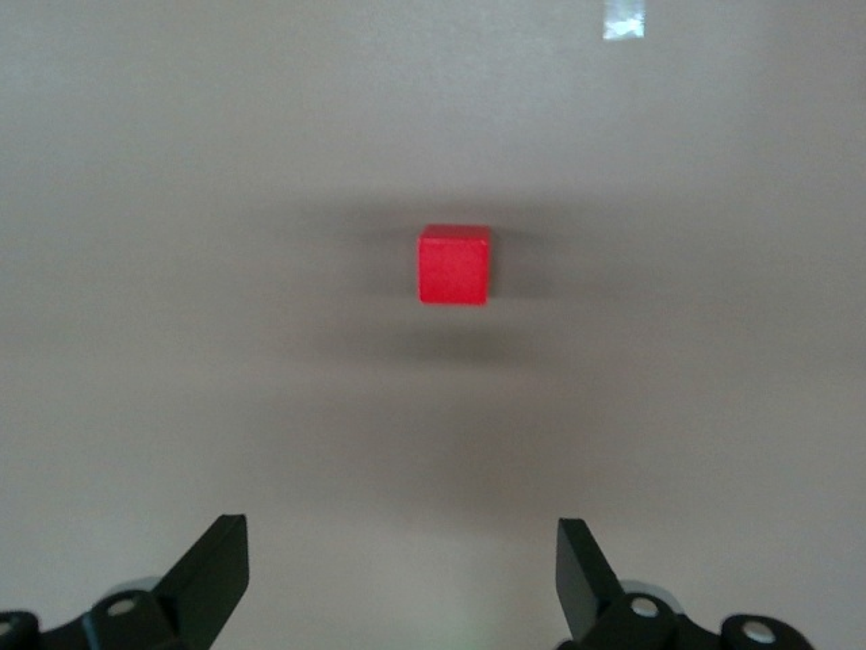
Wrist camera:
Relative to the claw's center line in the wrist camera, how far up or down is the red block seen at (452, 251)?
up: 99 mm
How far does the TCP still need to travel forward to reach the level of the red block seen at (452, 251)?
209 mm
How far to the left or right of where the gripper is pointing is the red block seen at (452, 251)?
right: 21 mm
